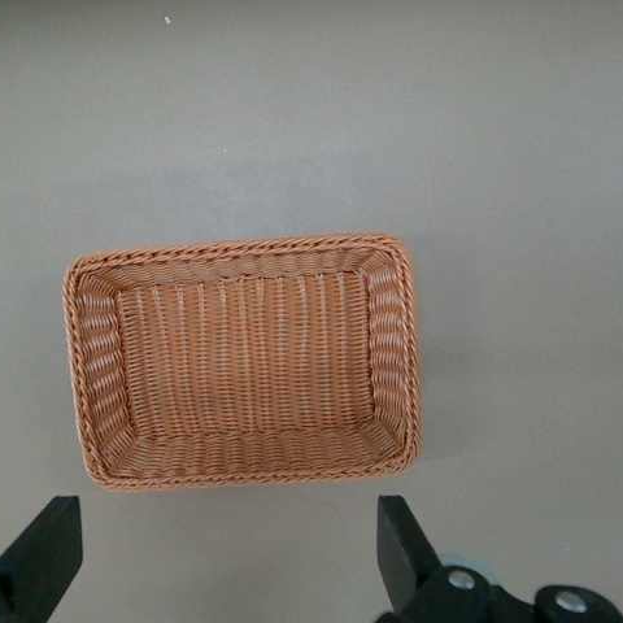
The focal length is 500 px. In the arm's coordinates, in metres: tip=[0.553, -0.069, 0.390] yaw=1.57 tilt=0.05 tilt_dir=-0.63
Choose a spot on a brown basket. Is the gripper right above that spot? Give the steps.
Brown basket: pixel (242, 358)
Going straight down, the gripper lands at: (263, 328)
Gap right in the image ≈ -0.024 m
Gap up in the image ≈ -0.033 m
Image right, in the arm's axes = (cos(yaw), sin(yaw)) = (cos(1.57), sin(1.57)) = (0.001, 1.000)
Image up, in the arm's axes = (-sin(yaw), cos(yaw)) = (-1.000, 0.001)
Move = gap right × image right + gap up × image up = -0.024 × (0.001, 1.000) + (-0.033) × (-1.000, 0.001) = (0.033, -0.024) m
Target = tip + move = (0.553, -0.069) + (0.033, -0.024) = (0.586, -0.093) m
Distance to move = √(0.033² + (-0.024)²) = 0.041 m
Lined up (within 0.02 m)? 0.041 ≥ 0.02, so no
